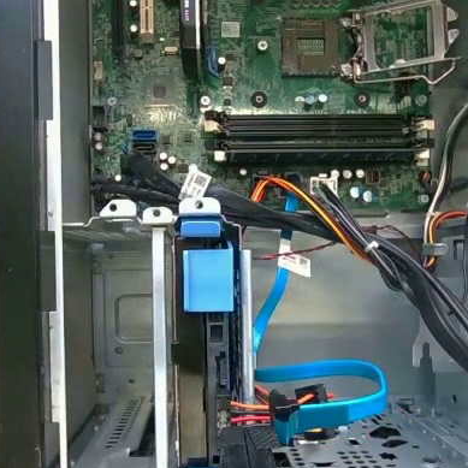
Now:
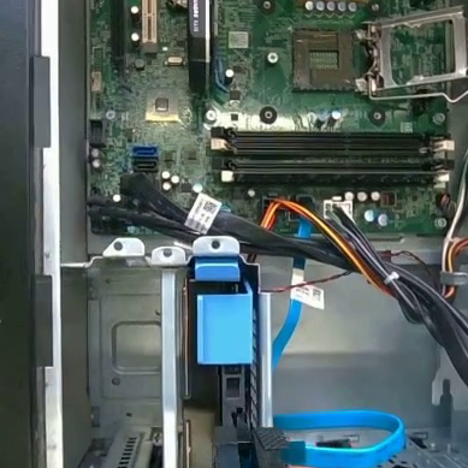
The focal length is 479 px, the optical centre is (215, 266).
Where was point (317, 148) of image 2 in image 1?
[304, 129]
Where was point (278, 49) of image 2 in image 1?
[268, 38]
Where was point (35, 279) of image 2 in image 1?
[40, 236]
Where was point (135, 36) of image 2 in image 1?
[133, 28]
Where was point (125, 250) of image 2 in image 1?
[119, 211]
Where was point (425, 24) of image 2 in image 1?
[406, 11]
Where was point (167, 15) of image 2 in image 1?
[164, 7]
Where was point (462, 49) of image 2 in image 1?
[440, 34]
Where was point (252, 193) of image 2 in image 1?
[243, 172]
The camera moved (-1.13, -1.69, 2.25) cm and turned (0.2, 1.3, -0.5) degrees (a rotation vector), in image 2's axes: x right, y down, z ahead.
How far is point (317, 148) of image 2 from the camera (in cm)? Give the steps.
In image 1: (304, 129)
Lens distortion: small
With the camera's turn undone = (304, 129) rotated by (-0.2, -1.3, 0.5) degrees = (294, 132)
Parallax in x = 294 - 317 = -23 px
Pixels from centre = 294 - 215 = 79 px
Depth = (focal length * move right - pixels from centre * move ahead) / parallax = (479 * (-1.13) - 79 * 2.25) / (-23) = (-541.27 - 177.75) / (-23) = -719.02 / (-23) = 31.3 cm
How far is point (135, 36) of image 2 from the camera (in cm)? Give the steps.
In image 1: (133, 28)
Lens distortion: small
With the camera's turn undone = (133, 28) rotated by (-0.2, -1.3, 0.5) degrees = (124, 28)
Parallax in x = 124 - 135 = -11 px
Pixels from centre = 124 - 215 = -91 px
Depth = (focal length * move right - pixels from centre * move ahead) / parallax = (479 * (-1.13) - (-91) * 2.25) / (-11) = (-541.27 - (-204.75)) / (-11) = -336.52 / (-11) = 30.6 cm
